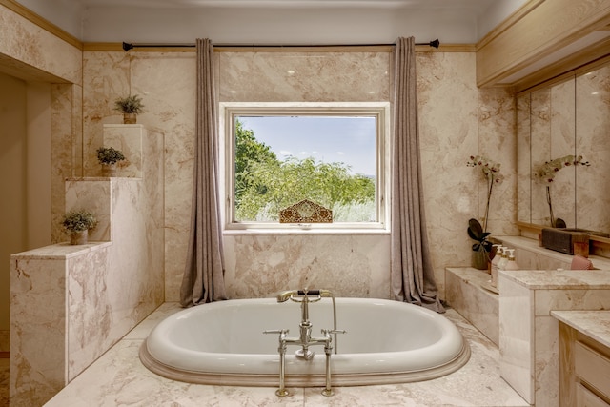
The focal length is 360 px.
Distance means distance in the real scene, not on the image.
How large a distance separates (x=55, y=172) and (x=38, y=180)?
0.14m

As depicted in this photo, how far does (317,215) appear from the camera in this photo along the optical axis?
9.65 feet

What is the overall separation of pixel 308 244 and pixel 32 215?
6.83ft

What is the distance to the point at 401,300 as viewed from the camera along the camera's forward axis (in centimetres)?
265

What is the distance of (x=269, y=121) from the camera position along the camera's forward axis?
3.01 meters

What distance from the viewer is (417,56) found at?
9.16ft

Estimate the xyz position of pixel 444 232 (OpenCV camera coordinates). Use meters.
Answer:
(1.08, 0.22, 2.83)

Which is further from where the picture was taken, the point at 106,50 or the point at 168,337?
the point at 106,50

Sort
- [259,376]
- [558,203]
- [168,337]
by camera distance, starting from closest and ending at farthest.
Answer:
[259,376]
[168,337]
[558,203]

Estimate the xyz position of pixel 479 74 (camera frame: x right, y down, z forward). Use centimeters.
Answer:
(132, -97, 275)

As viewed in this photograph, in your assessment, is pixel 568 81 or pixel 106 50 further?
pixel 106 50

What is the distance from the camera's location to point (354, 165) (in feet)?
9.91

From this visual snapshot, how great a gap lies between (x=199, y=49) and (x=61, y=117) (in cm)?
117

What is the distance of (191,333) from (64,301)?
71cm

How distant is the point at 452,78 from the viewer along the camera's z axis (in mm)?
2805

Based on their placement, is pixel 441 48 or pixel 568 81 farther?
pixel 441 48

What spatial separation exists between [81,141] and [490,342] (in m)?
3.12

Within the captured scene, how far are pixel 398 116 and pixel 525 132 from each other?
941 mm

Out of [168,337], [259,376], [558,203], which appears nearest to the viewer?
[259,376]

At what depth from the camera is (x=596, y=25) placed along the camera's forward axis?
5.53ft

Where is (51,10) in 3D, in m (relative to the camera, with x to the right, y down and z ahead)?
(-1.74, -1.33, 2.51)

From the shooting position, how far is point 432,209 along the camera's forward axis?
9.25 feet

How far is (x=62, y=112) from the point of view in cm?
274
